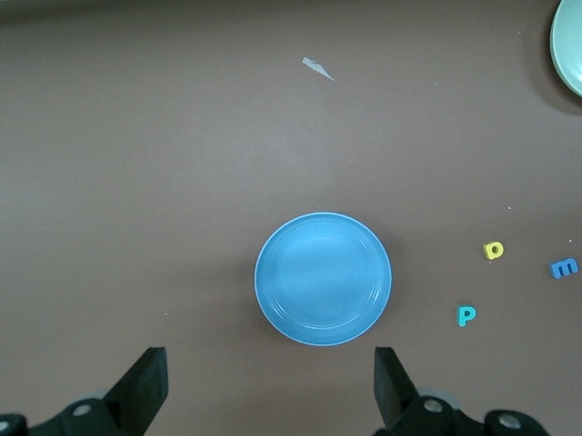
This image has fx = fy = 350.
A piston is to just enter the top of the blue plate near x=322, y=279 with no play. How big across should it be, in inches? 7.3
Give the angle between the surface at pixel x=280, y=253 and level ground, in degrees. 16
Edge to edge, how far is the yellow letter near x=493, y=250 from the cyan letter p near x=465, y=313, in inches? 3.0
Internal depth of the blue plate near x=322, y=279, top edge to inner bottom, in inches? 0.7
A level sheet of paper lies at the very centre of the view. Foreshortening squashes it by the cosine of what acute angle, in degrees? 4
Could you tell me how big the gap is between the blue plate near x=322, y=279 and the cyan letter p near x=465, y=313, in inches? 4.5
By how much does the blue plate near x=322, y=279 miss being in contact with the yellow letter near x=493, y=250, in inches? 5.9
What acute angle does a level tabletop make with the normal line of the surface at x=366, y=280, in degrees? 78
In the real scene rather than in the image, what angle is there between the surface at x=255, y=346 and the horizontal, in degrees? 0
